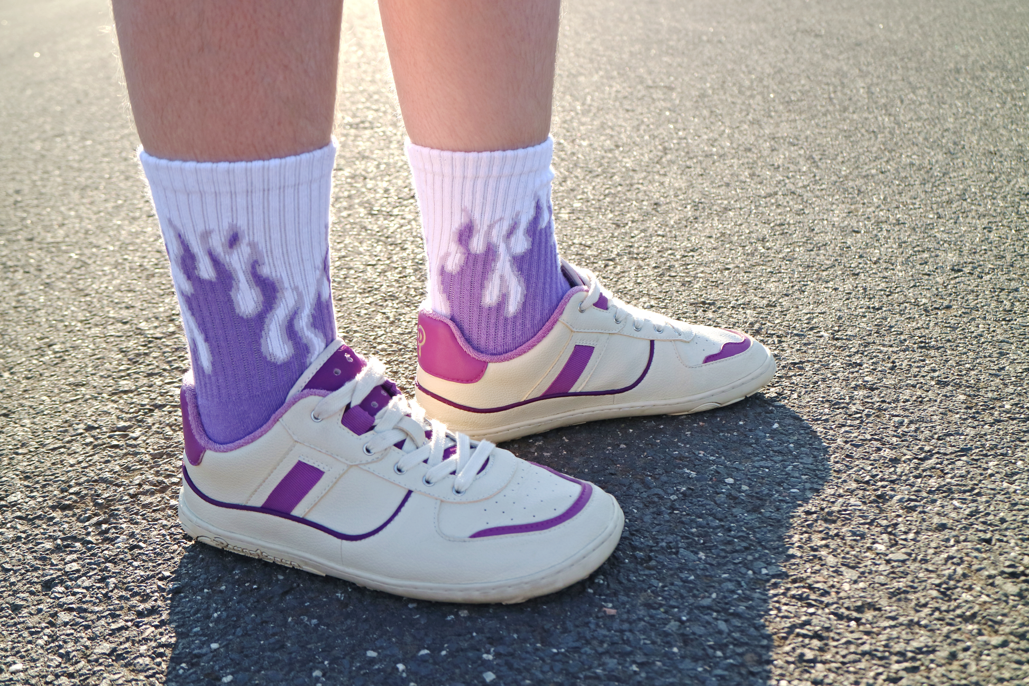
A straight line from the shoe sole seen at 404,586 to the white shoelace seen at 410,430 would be 9.8 cm long.
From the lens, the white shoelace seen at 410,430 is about 80.8 cm away.
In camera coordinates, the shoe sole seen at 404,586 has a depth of 78.7 cm.
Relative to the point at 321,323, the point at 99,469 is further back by 13.1 cm.
